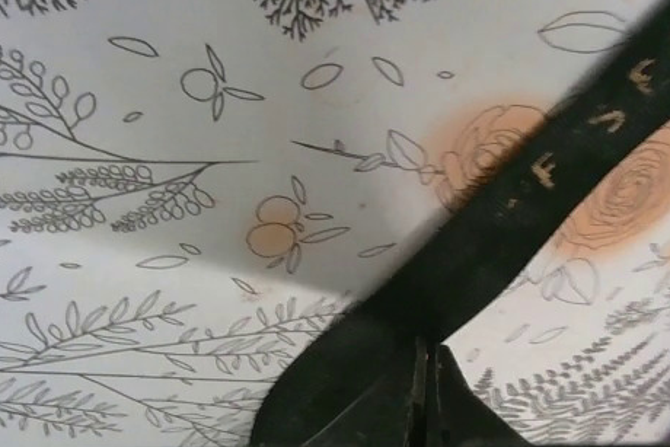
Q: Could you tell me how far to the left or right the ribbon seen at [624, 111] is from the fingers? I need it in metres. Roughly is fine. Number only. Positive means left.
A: -0.04
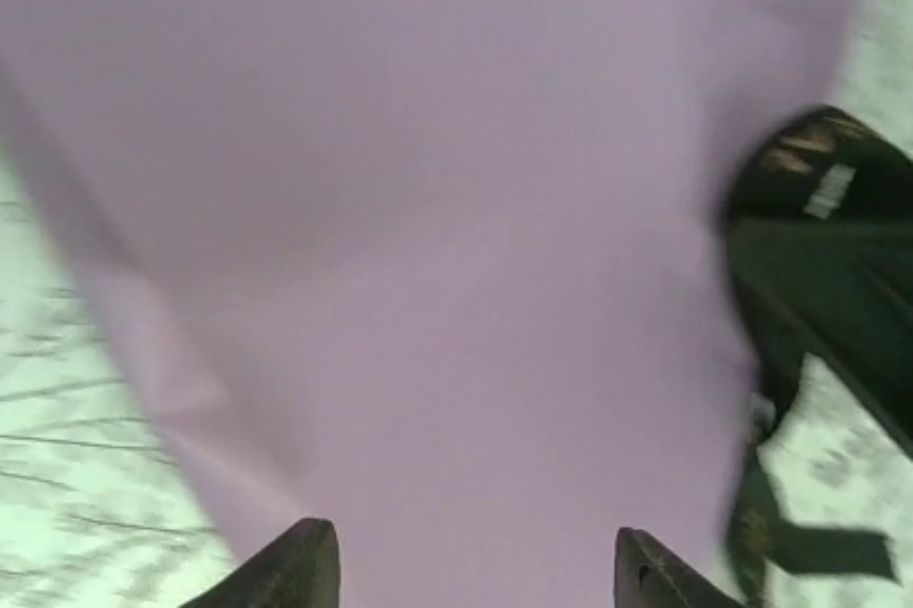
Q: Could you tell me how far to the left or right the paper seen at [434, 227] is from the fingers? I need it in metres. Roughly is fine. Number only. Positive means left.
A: 0.01
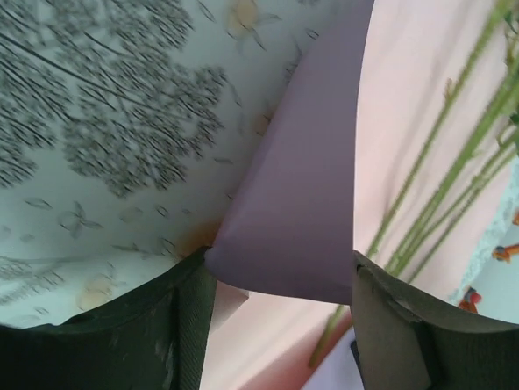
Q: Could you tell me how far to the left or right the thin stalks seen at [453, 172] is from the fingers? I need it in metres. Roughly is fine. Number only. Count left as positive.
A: -0.17
